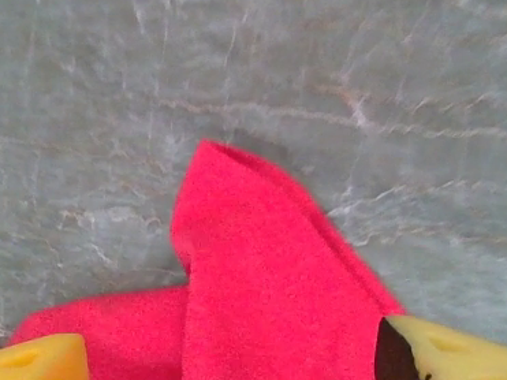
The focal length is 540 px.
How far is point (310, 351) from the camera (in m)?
0.17
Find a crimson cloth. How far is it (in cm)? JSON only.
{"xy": [237, 371], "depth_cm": 16.3}
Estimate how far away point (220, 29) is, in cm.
19.3
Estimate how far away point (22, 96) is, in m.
0.20
